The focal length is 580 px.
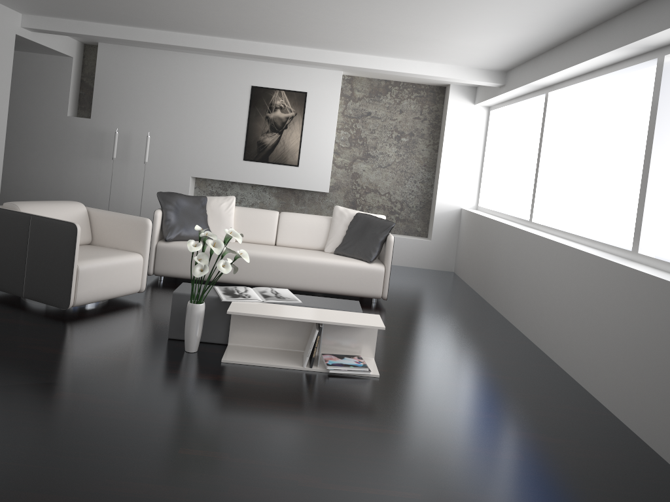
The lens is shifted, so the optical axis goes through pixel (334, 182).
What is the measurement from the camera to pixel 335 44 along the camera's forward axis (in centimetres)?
599

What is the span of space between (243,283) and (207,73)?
11.3 feet

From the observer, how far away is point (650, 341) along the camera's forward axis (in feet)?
10.2

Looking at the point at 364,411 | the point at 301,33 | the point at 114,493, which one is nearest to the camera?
the point at 114,493

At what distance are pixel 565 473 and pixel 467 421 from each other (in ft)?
1.83

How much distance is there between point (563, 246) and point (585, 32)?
1.65 metres

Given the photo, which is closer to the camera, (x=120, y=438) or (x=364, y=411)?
(x=120, y=438)

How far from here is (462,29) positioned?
15.7 ft

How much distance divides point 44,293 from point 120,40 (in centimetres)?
334

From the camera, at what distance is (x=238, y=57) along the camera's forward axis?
24.6 feet

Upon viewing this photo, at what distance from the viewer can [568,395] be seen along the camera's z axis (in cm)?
361

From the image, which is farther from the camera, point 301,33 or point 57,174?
point 57,174

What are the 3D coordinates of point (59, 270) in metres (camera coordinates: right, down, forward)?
(-1.91, 0.62, 4.01)

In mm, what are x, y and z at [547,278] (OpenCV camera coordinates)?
(1695, 774, 4598)

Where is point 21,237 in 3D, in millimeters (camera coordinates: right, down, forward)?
(-2266, 403, 4169)

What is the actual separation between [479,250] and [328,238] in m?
1.91

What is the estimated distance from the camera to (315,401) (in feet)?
10.1

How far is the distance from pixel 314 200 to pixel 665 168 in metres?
4.95

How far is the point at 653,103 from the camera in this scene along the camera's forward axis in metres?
3.73

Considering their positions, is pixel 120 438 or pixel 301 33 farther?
pixel 301 33

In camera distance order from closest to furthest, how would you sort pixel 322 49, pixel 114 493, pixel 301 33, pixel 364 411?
pixel 114 493
pixel 364 411
pixel 301 33
pixel 322 49

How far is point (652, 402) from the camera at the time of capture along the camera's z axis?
3033mm

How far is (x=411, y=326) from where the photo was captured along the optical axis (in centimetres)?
480
